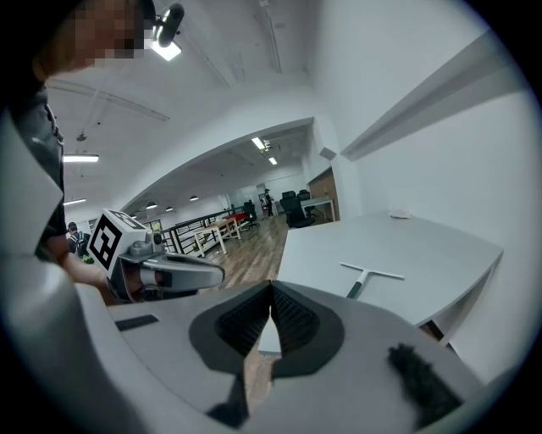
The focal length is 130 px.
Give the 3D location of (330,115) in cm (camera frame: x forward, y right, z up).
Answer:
(138.9, 79.3, 139.5)

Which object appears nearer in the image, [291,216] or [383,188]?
[383,188]

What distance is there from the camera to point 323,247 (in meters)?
0.687

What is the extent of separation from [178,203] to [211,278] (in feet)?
18.923

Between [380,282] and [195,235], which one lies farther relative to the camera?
[195,235]

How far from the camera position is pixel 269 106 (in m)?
1.658

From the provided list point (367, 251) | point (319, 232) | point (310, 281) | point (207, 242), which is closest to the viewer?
point (310, 281)

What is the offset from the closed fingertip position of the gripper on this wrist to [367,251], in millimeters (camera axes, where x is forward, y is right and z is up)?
(405, 450, -104)

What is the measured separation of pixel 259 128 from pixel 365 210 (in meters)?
1.953

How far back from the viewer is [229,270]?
2.226 metres

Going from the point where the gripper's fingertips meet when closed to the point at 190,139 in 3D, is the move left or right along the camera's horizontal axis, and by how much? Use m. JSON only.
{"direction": "left", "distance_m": 1.579}

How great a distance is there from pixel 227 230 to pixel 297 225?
286.4cm

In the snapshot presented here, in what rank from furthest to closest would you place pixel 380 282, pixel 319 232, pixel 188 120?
pixel 188 120
pixel 319 232
pixel 380 282

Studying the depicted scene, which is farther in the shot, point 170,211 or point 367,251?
point 170,211

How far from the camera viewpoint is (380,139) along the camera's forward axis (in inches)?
33.04

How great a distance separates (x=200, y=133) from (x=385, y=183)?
114.15 inches

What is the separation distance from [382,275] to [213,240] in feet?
14.737

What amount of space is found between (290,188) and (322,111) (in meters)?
3.835

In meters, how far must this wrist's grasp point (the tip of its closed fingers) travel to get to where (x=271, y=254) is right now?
2.563

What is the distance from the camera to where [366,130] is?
827 mm

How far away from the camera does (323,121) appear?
4.945 ft

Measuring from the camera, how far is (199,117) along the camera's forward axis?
1.888 metres

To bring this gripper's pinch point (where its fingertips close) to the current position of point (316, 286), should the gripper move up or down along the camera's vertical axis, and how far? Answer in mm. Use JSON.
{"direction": "down", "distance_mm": 190}

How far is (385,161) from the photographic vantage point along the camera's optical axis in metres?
0.869

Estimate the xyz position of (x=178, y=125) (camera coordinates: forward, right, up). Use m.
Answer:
(1.990, -1.990, 1.939)

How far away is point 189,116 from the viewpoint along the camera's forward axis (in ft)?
6.264

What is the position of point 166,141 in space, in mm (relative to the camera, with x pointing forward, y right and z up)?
(2108, -2363, 1706)
